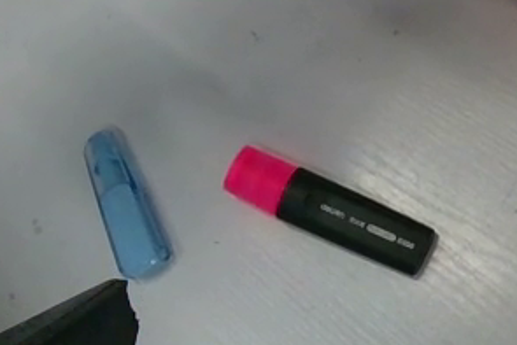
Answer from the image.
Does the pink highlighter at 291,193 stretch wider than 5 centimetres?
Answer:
no
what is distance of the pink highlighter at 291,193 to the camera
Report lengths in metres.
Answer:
roughly 0.326 metres
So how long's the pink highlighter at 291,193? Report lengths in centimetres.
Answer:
roughly 10.6 centimetres
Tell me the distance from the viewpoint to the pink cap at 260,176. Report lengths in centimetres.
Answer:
roughly 33.3 centimetres
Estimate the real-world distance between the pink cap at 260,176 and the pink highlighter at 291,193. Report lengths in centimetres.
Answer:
roughly 1.9 centimetres
